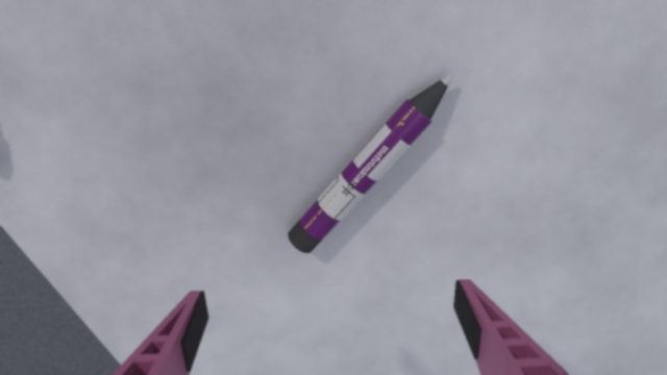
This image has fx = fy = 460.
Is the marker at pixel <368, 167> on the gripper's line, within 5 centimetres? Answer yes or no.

yes

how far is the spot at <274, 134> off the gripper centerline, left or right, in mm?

left 28

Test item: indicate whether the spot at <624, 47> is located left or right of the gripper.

right

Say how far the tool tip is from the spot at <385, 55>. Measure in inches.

5.3

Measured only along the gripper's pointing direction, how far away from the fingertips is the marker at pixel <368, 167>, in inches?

3.9

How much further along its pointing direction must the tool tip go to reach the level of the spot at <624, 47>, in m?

0.113

